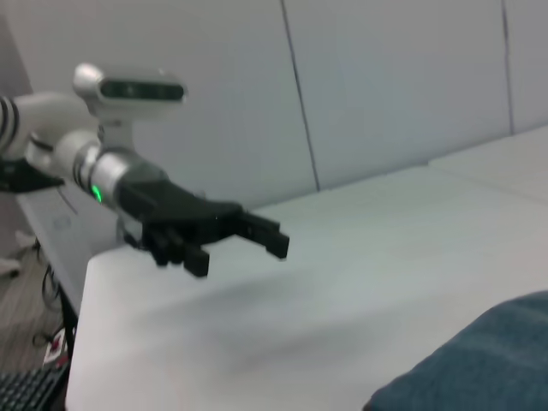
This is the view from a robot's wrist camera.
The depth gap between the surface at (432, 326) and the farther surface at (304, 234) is 26.3 centimeters.
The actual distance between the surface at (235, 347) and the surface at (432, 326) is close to 17.8 centimeters.
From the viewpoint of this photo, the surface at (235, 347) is 48.4 centimeters away.
